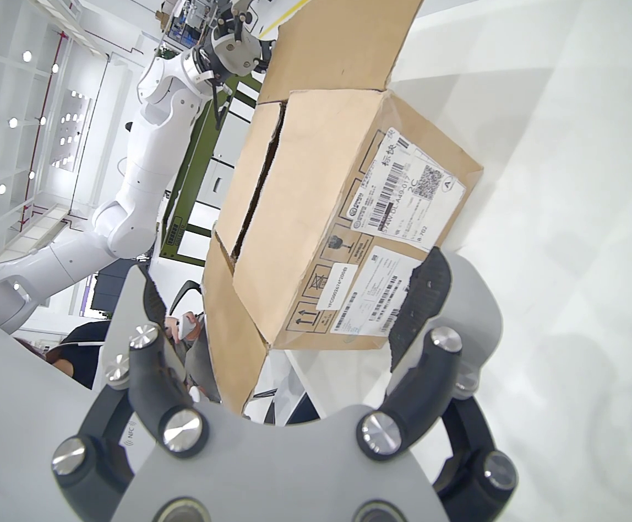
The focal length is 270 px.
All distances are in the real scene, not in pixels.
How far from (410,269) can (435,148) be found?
120 mm

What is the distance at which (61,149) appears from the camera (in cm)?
466.8

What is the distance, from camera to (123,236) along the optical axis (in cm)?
50.2

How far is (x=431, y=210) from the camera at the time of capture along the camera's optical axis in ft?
0.844

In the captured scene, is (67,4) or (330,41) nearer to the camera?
(330,41)

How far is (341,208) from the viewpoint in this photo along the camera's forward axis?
0.682 ft

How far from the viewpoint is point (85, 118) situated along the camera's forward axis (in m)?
4.708

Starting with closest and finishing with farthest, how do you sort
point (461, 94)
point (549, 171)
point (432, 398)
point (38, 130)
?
point (432, 398)
point (549, 171)
point (461, 94)
point (38, 130)

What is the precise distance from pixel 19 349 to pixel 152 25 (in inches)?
239.79

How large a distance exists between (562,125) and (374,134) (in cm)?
18.2

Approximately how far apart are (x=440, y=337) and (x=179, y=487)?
0.233 ft

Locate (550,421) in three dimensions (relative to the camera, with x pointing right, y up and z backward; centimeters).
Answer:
(18.4, -12.5, -20.5)

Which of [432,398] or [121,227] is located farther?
[121,227]

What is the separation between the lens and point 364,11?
203 millimetres

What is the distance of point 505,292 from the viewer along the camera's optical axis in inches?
9.74

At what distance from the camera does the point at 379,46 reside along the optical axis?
0.187 metres

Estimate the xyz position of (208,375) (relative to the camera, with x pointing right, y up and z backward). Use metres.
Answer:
(-0.349, -0.366, -0.814)

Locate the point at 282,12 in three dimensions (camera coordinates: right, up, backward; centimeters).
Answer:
(-40.3, 302.7, -287.4)

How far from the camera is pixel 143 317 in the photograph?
84 mm

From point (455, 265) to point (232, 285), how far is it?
0.276 metres

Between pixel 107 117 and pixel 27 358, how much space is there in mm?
6766

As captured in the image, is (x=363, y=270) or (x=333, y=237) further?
(x=363, y=270)

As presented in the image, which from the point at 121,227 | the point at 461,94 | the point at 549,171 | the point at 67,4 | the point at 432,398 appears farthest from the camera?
the point at 67,4
